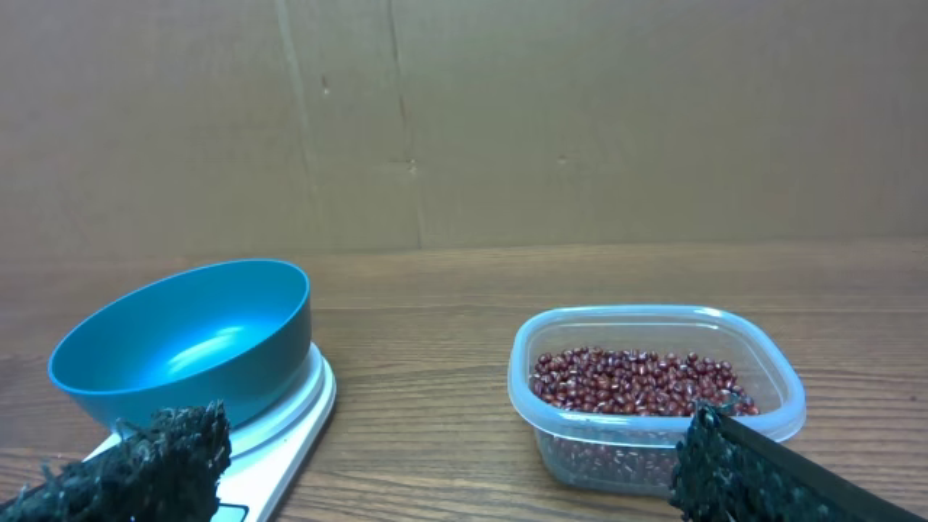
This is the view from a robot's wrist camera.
lateral offset of the white scale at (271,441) from the gripper fingers? Measure in cm. Return JSON. Positive means right.
Answer:
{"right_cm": -12.9}
From the wrist camera view, how far is the glossy blue bowl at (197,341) from the fingertips? Measure in cm. Return JSON.
Answer:
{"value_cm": 37.6}
If the gripper moves 7 centimeters in the direction it points, is it still short of the white scale, or not? Return JSON.
Answer:
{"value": true}
Which way, up or down in its own camera frame, should the end effector shift to point directly at the white scale? Return JSON.
Answer:
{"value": "down"}
